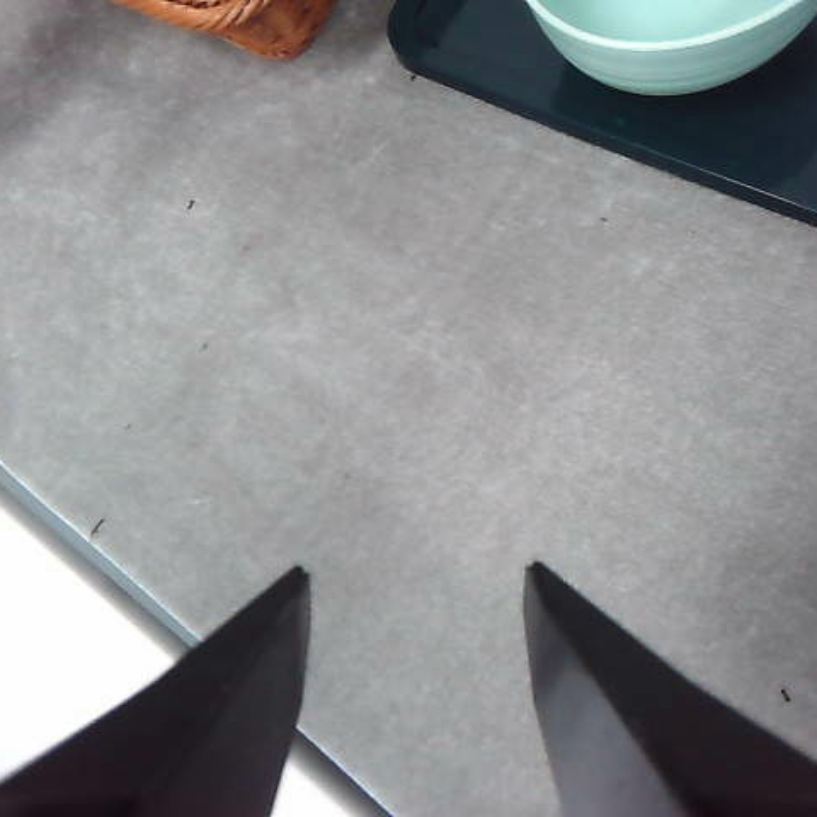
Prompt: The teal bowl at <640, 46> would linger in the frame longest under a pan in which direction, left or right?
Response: right

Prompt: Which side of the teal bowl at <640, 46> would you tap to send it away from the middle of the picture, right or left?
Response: left

